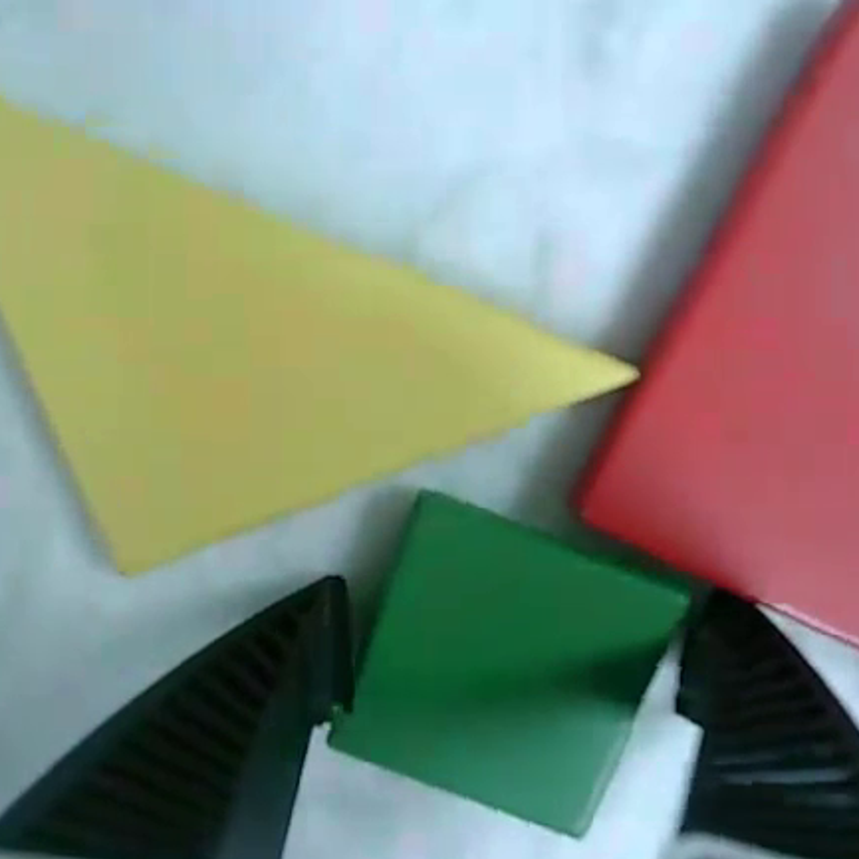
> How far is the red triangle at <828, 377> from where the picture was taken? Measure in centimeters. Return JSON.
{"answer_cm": 11.4}
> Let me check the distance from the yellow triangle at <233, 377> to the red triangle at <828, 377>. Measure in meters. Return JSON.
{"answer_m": 0.076}
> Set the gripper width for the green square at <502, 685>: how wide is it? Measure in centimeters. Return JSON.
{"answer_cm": 3.5}
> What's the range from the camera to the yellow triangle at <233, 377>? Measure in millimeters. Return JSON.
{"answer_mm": 122}
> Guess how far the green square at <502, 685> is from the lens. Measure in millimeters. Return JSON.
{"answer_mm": 118}
